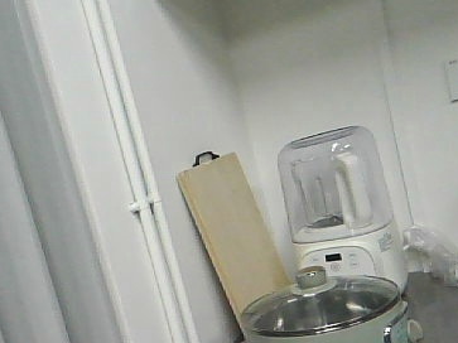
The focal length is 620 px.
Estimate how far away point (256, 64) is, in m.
1.458
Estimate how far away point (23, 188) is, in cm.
83.1
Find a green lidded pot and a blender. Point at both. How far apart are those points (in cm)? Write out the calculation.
Green lidded pot: pixel (328, 336), depth ≈ 85.3 cm
Blender: pixel (336, 209), depth ≈ 127.0 cm
Offset in the image plane ≈ 23.9 cm
Depth offset = 127.0 - 85.3 = 41.7 cm
Total distance = sqrt(offset in the image plane^2 + depth offset^2) = sqrt(23.9^2 + 41.7^2) = 48.1 cm
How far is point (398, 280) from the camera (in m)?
1.231
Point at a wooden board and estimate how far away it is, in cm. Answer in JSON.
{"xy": [235, 242], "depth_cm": 125.9}
